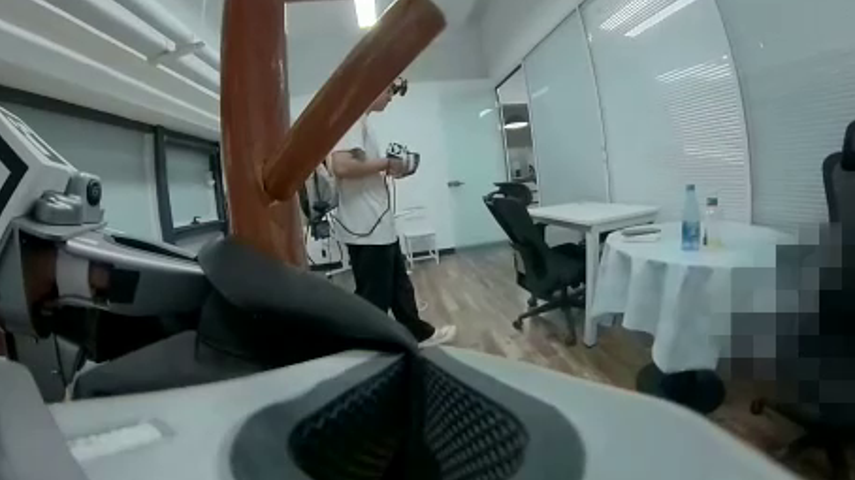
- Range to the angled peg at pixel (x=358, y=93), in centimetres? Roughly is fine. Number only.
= 9
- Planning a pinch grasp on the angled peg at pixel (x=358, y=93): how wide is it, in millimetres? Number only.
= 16
